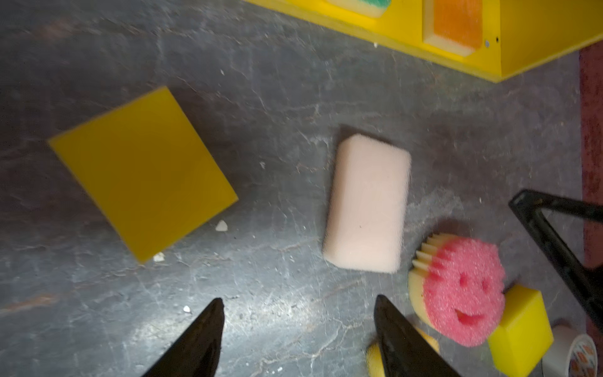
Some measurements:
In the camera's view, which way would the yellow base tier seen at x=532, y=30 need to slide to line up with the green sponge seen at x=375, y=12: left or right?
Left
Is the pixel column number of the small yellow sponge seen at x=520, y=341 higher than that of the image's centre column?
Yes
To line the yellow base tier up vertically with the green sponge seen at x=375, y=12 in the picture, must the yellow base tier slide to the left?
Yes
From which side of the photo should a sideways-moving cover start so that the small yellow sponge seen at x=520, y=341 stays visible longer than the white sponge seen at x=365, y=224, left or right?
Left
